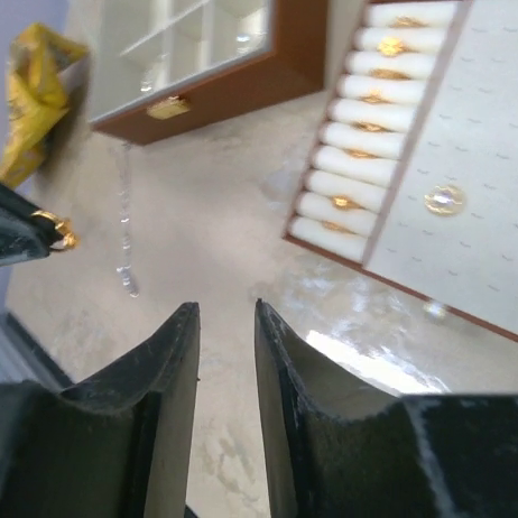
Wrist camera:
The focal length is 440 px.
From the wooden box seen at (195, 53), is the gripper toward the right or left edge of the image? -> right
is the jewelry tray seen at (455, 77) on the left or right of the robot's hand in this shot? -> right
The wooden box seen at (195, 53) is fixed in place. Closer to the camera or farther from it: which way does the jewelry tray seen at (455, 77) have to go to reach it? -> farther
